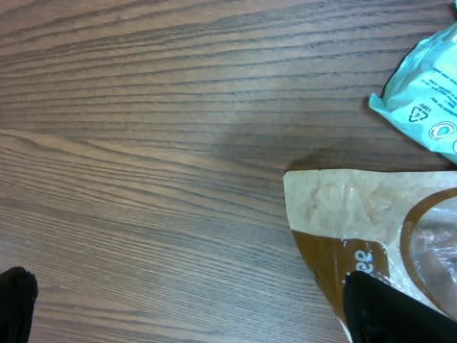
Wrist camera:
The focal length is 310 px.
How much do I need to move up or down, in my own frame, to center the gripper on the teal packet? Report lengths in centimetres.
3.4 up
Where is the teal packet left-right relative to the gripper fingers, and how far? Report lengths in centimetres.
14.2 to the right
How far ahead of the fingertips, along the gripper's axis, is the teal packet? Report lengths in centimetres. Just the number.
10.7
